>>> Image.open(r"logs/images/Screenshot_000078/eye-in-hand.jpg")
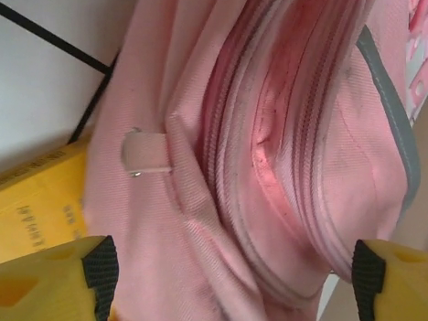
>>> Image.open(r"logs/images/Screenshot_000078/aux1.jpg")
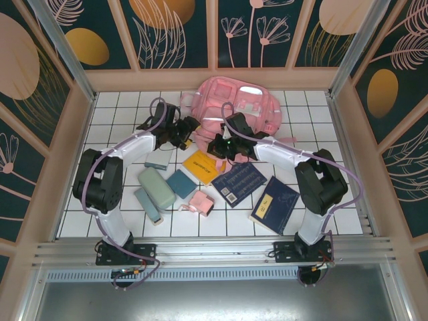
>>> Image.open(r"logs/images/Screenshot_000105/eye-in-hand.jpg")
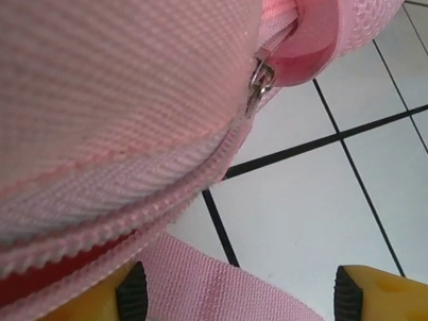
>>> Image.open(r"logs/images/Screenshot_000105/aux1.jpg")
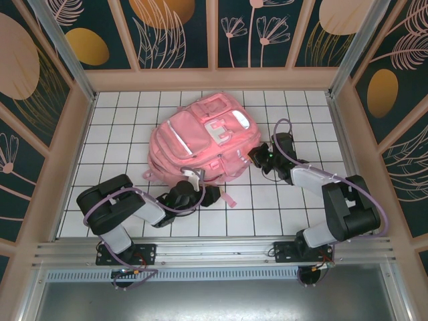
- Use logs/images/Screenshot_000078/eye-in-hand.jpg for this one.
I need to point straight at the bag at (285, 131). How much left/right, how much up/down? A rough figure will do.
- Move 2 centimeters to the right and 1 centimeter up to align with the bag at (285, 131).
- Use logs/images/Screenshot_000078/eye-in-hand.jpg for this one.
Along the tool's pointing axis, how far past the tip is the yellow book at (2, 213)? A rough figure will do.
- The yellow book at (2, 213) is 4 centimeters ahead.
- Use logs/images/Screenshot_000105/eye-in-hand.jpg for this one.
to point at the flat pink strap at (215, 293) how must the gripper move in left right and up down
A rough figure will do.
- Move 1 centimeter to the left and 3 centimeters down.
